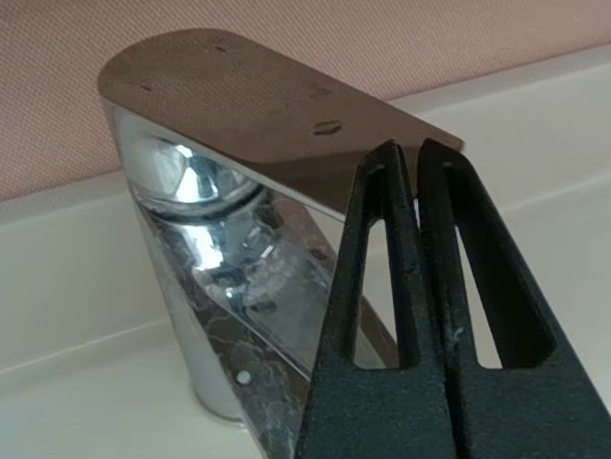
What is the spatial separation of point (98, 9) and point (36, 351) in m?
0.169

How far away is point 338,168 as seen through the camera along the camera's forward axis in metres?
0.145

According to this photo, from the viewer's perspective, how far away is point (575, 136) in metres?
0.352

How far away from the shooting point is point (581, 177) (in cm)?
37.2

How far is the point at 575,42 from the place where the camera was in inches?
12.98

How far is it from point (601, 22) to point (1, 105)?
279 mm

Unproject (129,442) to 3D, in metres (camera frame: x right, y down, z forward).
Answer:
(-0.076, 0.092, 0.303)

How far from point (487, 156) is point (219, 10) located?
15.7cm

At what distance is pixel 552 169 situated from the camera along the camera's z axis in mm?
362

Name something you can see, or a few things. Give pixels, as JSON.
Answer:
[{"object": "flat faucet lever", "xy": [237, 87]}, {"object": "chrome faucet", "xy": [205, 270]}]

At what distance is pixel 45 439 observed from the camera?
1.015ft

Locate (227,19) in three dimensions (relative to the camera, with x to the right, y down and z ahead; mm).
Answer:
(-31, -84, 269)

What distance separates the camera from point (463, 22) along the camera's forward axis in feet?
0.992

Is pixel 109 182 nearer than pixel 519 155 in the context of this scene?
Yes

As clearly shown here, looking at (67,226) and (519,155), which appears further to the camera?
(519,155)

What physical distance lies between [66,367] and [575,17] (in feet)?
0.984

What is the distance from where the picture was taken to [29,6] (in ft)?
0.799
